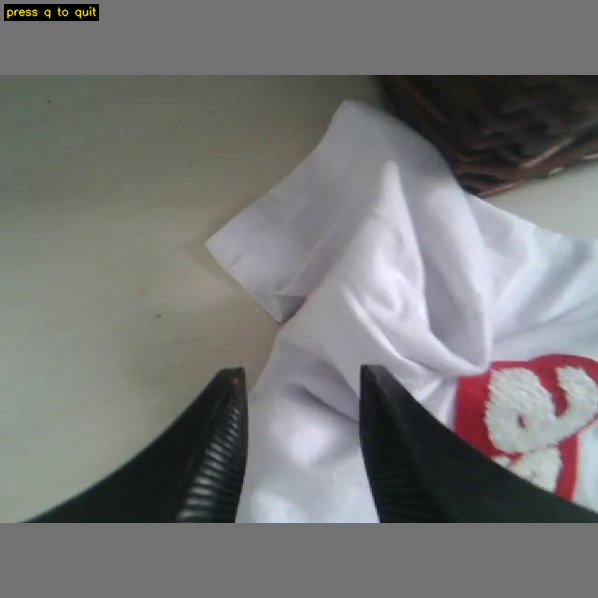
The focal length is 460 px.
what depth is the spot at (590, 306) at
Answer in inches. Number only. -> 8.9
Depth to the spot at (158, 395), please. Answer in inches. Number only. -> 8.5
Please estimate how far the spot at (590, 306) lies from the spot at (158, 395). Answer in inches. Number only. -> 8.3
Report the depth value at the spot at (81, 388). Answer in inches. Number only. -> 8.6
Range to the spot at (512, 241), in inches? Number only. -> 9.3
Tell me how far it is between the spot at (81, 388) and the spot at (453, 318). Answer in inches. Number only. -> 7.0
